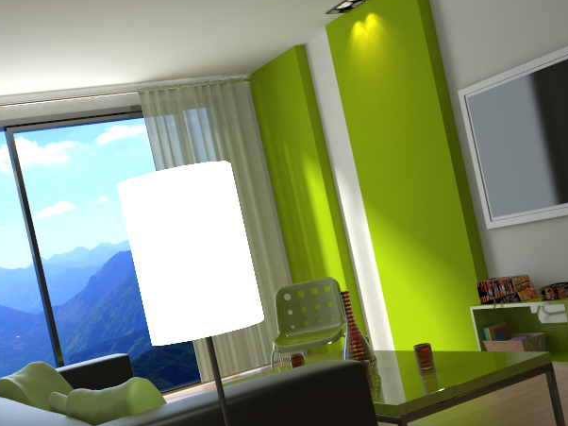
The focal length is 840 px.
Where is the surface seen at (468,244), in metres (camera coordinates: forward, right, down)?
(5.62, 1.24, 0.21)

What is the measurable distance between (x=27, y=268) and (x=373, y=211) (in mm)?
7739

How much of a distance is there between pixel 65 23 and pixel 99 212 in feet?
26.6

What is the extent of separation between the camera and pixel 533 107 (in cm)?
505

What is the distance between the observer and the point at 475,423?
3.93 metres

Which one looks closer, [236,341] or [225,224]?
[225,224]

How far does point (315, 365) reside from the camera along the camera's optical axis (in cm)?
262

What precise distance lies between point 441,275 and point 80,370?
2687 millimetres

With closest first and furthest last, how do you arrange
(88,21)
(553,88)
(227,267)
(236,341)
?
1. (227,267)
2. (553,88)
3. (88,21)
4. (236,341)

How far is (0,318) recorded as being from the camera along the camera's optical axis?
12.4 meters

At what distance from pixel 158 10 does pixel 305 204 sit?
2.52m

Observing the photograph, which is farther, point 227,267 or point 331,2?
point 331,2

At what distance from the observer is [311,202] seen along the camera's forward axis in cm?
725

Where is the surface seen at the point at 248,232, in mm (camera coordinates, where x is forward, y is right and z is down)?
(7483, -316, 179)

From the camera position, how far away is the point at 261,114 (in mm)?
7743

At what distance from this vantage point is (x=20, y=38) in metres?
5.28

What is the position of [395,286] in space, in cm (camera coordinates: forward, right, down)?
(640, 86, 57)

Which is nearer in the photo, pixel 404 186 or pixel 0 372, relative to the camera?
pixel 404 186

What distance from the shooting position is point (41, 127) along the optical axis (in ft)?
22.7

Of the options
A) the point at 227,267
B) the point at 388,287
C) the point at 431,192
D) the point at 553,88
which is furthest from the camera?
the point at 388,287

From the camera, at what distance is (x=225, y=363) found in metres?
7.19

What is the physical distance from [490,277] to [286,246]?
252 centimetres

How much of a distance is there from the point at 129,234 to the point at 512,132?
12.2 feet
